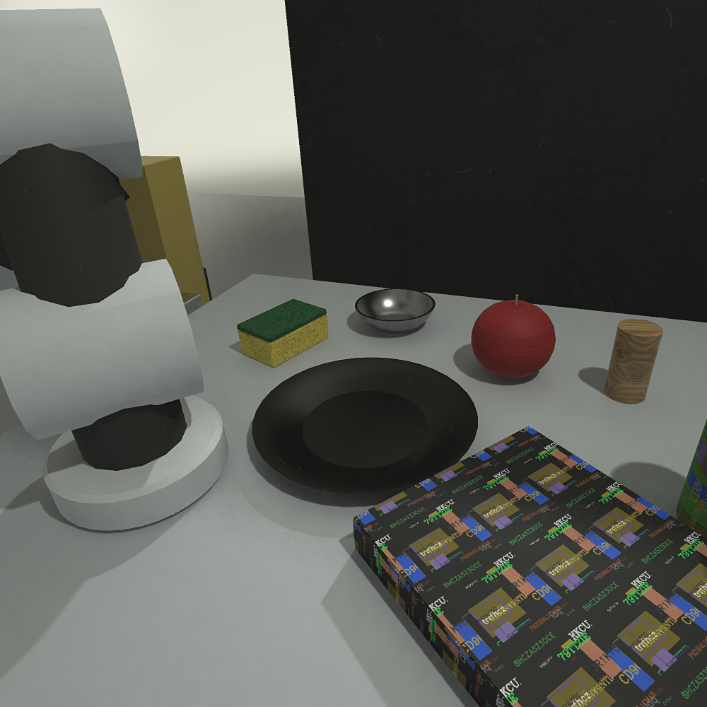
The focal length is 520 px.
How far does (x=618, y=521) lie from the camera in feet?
1.05

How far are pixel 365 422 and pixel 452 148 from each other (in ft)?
1.81

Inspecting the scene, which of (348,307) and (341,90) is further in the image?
(341,90)

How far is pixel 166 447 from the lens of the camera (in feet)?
1.29

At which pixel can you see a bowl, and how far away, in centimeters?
(394,309), 66.6 centimeters

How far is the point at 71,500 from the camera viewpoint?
36.2 centimetres

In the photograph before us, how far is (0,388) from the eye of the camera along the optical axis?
236.3cm

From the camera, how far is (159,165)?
2068 mm

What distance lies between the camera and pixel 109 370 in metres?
0.33

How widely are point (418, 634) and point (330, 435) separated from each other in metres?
0.19

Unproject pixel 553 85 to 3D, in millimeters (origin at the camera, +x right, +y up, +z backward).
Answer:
(284, 381, -732)

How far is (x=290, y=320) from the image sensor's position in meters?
0.58

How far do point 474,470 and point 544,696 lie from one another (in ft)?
0.49

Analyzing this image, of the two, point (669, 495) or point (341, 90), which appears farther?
point (341, 90)

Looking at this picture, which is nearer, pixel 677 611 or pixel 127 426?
pixel 677 611

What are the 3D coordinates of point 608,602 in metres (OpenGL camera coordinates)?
(0.136, -0.133, -0.275)

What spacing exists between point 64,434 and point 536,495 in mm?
369

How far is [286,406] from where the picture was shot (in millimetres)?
481

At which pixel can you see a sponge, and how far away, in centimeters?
(283, 331), 56.0 centimeters
